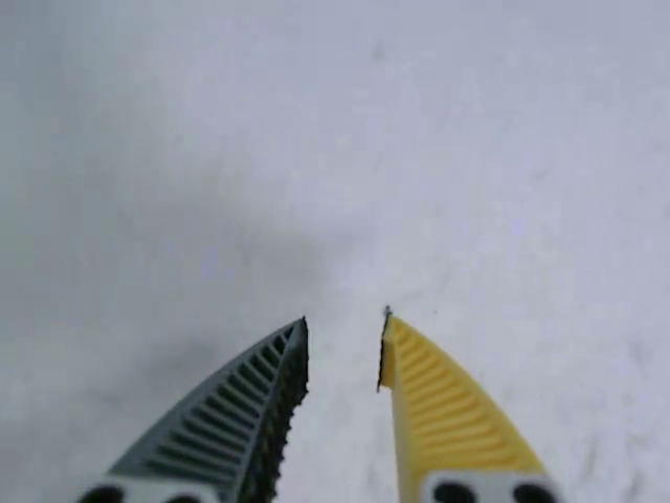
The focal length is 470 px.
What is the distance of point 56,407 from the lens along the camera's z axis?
136mm

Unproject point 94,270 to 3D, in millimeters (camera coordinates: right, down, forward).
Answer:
(-71, 5, 140)

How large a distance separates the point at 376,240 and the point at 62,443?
10.9 centimetres

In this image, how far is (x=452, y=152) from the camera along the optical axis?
158mm

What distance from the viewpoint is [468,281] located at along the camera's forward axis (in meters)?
0.154

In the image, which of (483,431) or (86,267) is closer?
(483,431)

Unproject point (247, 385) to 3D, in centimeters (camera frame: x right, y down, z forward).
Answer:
(-1.8, 2.8, 9.9)

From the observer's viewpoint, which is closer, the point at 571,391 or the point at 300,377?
the point at 300,377

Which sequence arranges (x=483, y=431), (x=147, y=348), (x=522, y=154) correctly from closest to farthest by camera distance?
(x=483, y=431), (x=147, y=348), (x=522, y=154)

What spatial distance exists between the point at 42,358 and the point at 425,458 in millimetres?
113

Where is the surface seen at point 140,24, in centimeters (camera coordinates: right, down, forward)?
(-6.1, -7.2, 14.9)

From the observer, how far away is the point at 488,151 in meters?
0.160

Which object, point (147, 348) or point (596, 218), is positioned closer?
point (147, 348)

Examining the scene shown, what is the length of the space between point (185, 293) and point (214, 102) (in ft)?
0.199

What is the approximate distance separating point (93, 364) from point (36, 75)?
0.089 metres

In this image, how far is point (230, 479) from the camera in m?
0.079

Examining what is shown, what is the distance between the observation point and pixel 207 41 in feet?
0.497

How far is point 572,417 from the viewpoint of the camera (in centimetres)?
15.4

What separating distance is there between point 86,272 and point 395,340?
0.303 ft

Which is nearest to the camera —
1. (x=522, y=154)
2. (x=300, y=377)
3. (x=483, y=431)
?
(x=483, y=431)

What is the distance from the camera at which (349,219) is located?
0.497 ft

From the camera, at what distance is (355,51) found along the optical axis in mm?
157

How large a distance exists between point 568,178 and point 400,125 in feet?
0.200
